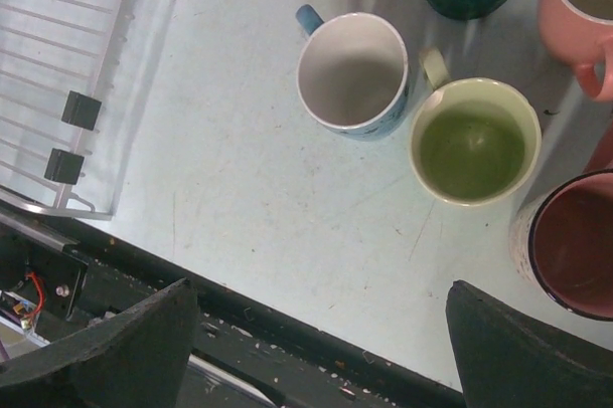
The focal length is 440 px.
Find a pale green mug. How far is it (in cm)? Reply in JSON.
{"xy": [474, 129], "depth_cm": 37.0}
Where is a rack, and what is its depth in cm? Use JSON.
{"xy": [24, 50], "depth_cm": 52.8}
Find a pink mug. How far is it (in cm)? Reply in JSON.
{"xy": [605, 238], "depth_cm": 34.4}
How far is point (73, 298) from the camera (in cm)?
49.9
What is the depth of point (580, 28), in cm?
27.5
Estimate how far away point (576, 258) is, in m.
0.35
